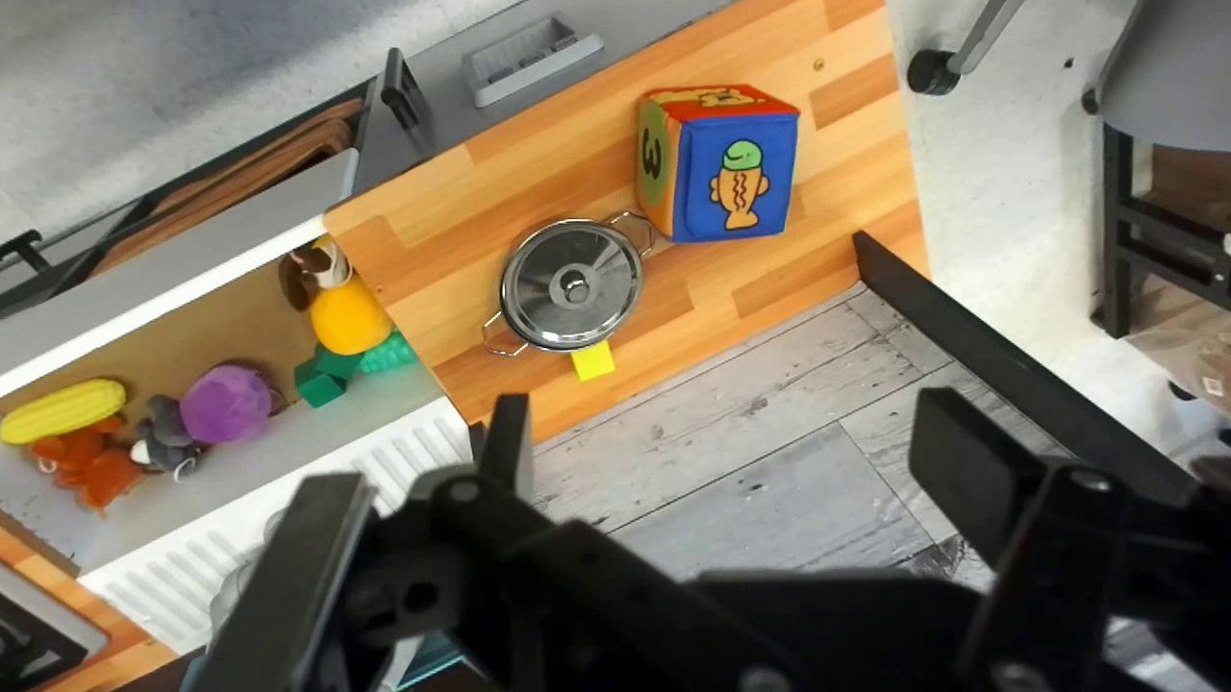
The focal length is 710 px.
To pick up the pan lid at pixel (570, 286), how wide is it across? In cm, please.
10.5 cm.

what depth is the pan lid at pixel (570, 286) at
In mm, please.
502 mm.

